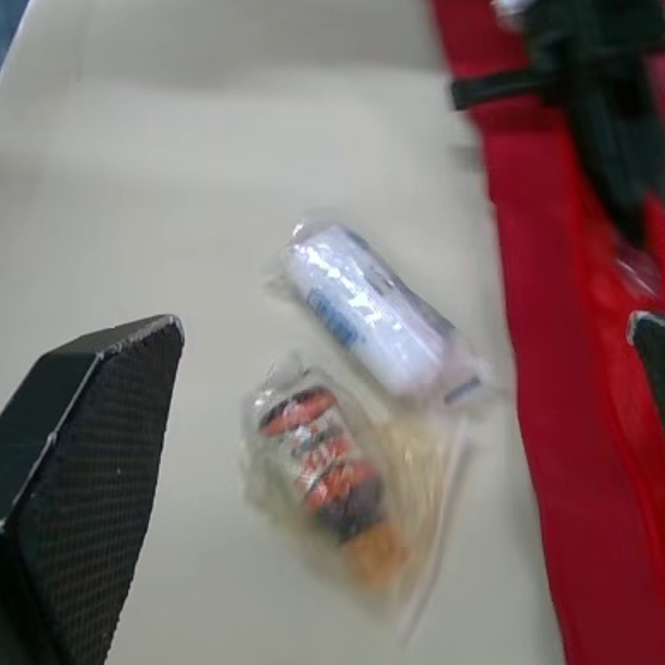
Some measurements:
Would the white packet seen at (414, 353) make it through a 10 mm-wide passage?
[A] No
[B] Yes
[A] No
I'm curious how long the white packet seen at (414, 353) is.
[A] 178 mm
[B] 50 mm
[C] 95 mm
[C] 95 mm
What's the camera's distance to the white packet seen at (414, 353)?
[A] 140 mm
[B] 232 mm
[B] 232 mm
